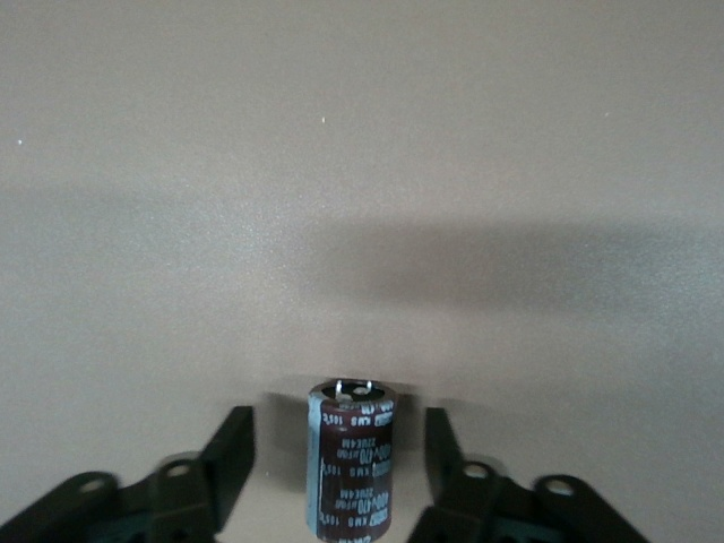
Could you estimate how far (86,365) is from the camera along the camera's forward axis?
0.571ft

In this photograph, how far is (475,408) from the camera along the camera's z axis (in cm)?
15.9

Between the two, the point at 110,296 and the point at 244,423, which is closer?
the point at 244,423

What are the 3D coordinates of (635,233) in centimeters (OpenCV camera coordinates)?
(9.3, -1.5, 15.0)

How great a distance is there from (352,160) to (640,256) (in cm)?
10.6

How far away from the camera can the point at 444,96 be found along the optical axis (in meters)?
0.15

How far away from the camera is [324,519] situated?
139mm

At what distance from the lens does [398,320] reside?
0.16 m

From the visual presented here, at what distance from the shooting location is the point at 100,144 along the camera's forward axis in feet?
0.55

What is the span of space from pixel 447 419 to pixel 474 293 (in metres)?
0.04

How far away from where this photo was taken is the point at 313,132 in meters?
0.16

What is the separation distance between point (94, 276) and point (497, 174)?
6.23 inches

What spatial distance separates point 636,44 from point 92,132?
0.657 feet

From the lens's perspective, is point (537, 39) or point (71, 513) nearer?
point (71, 513)

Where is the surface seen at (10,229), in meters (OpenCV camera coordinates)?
(-0.142, -0.019, 0.175)

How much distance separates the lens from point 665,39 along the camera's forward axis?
14.6 centimetres

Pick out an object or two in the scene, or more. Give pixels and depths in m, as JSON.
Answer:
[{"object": "upright electrolytic capacitor", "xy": [352, 475], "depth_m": 0.136}]

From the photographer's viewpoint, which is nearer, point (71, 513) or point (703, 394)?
point (71, 513)
